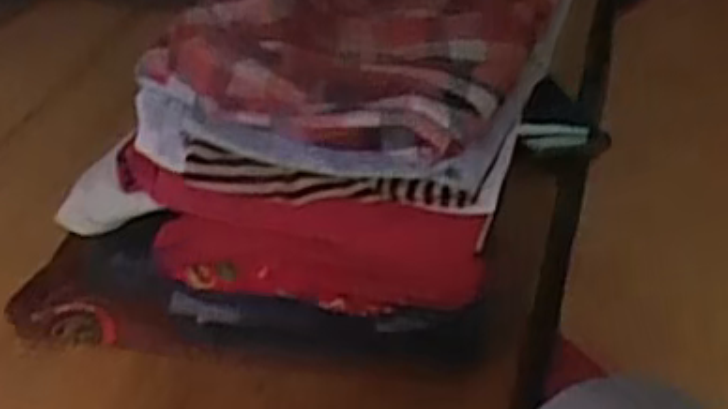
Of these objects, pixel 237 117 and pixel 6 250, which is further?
pixel 6 250

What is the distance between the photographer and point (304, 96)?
1.840 feet

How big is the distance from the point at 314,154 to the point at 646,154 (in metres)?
0.702

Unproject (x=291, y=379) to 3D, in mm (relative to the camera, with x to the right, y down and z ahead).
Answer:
(-46, 110, 662)

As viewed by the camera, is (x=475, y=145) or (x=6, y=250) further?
(x=6, y=250)

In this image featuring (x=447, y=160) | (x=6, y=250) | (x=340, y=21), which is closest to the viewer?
(x=447, y=160)

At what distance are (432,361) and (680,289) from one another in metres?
0.719

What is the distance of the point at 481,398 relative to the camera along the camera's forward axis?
0.669 meters

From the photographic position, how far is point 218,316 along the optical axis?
2.179 ft

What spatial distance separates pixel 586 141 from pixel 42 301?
511mm

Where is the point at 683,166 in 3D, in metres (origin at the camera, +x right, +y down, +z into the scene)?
(0.375, -0.045, 1.229)

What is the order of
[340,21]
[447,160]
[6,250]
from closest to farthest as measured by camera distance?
[447,160]
[340,21]
[6,250]

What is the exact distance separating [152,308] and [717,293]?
0.878m

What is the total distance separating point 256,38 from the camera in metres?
0.600

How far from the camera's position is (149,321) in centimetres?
68.3

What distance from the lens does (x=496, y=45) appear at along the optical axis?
0.629 meters

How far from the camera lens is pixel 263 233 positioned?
62.8cm

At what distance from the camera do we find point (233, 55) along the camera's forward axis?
22.33 inches

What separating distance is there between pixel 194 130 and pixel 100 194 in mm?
131

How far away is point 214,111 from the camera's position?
1.883 feet

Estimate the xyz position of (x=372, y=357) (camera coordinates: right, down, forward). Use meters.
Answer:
(0.005, 0.097, 0.665)

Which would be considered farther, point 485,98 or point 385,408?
point 385,408

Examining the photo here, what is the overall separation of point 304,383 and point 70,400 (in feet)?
0.501
